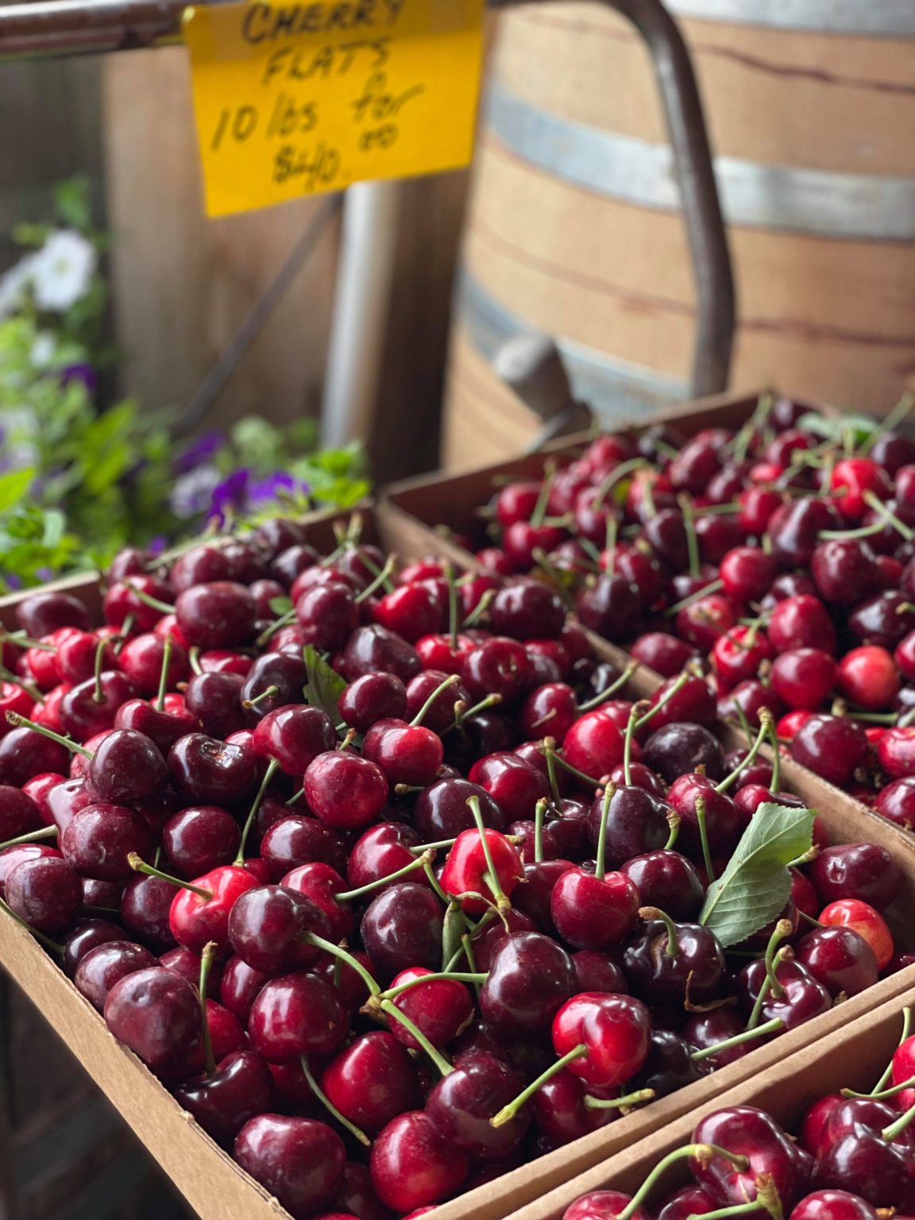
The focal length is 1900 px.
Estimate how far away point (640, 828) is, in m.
0.521
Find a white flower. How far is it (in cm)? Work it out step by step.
Pixel: (63, 270)
Opposite edges: (48, 309), (77, 233)
Size in the image = sqrt((77 - 48)^2 + (309 - 233)^2) = 81 px
Real size ≈ 5.1 cm
Distance = focal length * real size / size in the image = 1900 * 5.1 / 81 = 119.6 cm
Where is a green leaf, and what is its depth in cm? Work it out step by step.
Pixel: (758, 874)
Opposite edges: (719, 940), (796, 809)
Size in the image = sqrt((796 - 719)^2 + (940 - 809)^2) = 152 px
Real size ≈ 4.1 cm
Distance = focal length * real size / size in the image = 1900 * 4.1 / 152 = 51.2 cm
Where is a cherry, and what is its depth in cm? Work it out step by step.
Pixel: (477, 1106)
Opposite edges: (469, 1051), (487, 1159)
Size in the image = sqrt((487 - 469)^2 + (1159 - 1051)^2) = 109 px
Real size ≈ 2.6 cm
Distance = focal length * real size / size in the image = 1900 * 2.6 / 109 = 45.3 cm
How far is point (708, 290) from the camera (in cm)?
83.0
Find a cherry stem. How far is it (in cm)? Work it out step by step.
Pixel: (202, 1005)
Opposite edges: (206, 943), (207, 1075)
Size in the image = sqrt((207 - 206)^2 + (1075 - 943)^2) = 132 px
Real size ≈ 3.3 cm
Distance = focal length * real size / size in the image = 1900 * 3.3 / 132 = 47.5 cm
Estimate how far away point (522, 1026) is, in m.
0.469
